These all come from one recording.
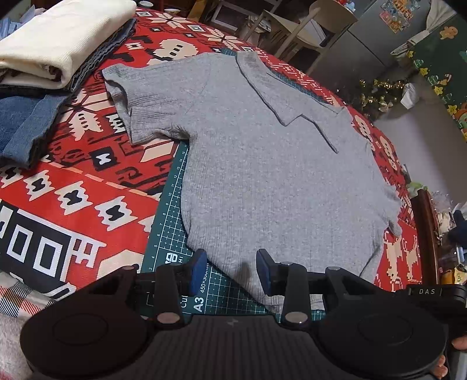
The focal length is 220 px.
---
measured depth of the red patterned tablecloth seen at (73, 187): 15.8 centimeters.
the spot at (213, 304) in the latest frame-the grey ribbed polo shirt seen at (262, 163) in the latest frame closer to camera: The spot at (213, 304) in the latest frame.
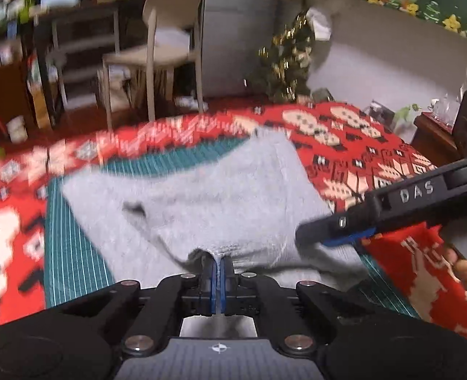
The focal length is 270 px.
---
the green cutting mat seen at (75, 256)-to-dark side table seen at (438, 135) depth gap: 40.8 centimeters.
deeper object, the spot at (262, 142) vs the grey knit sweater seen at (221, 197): The spot at (262, 142).
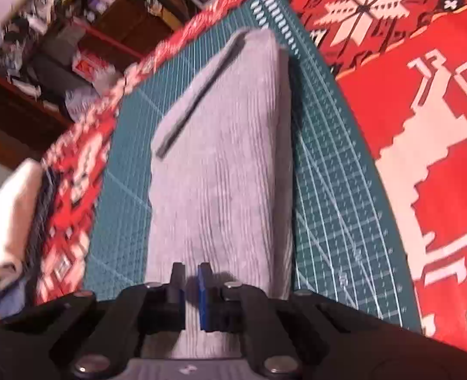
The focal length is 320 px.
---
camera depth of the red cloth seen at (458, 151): 14.1 centimeters.
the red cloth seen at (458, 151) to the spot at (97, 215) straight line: 35.9 centimeters.
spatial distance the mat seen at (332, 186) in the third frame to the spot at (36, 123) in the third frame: 289.7 centimeters.
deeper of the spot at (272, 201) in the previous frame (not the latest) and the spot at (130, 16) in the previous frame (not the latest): The spot at (130, 16) in the previous frame (not the latest).
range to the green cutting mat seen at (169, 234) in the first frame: 18.3 centimeters.
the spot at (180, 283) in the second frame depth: 10.0 centimeters.
